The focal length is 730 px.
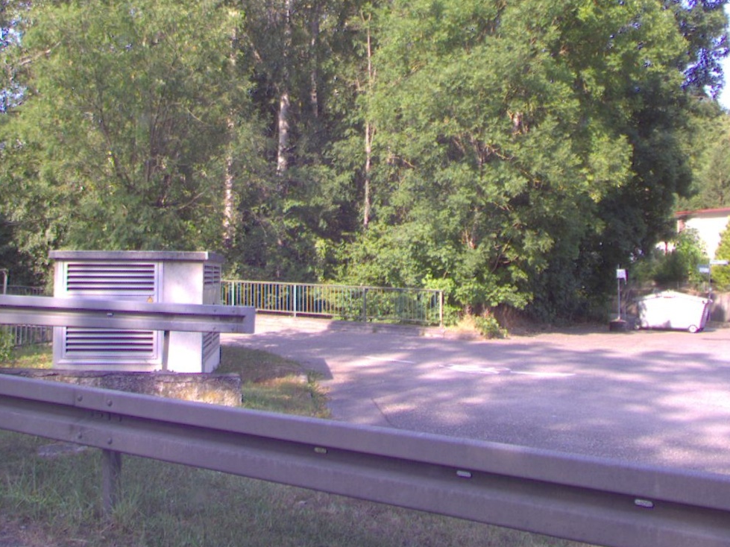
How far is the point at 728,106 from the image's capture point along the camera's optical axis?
2774 cm

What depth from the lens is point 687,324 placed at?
27.1 m

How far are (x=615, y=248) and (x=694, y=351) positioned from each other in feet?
36.4

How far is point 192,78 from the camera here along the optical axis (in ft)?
46.3

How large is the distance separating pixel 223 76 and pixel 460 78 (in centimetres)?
709

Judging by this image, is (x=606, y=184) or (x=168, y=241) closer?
(x=168, y=241)

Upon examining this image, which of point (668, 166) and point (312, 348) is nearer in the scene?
point (312, 348)

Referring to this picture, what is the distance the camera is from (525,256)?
2095 centimetres

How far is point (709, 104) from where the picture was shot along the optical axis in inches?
1072

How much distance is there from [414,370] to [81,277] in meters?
6.64

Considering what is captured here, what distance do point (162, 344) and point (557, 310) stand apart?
59.7ft

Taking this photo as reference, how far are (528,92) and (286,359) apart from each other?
982cm

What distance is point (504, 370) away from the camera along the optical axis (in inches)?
570

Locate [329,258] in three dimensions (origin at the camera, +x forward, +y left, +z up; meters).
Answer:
(30.39, 1.54, 0.61)

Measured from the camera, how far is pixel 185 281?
9.82m

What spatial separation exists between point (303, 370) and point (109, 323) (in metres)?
5.15

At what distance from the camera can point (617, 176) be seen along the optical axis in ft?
66.3

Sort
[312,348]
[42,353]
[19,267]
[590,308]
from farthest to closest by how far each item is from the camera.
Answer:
[590,308] → [19,267] → [312,348] → [42,353]

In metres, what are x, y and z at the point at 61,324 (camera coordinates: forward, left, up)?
(7.85, 3.34, -0.54)

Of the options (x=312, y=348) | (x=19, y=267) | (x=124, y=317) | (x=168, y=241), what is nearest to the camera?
(x=124, y=317)

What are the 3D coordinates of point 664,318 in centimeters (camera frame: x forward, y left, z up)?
(2747, -1072, -152)

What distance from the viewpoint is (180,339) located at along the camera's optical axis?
32.2 ft

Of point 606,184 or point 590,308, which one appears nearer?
point 606,184
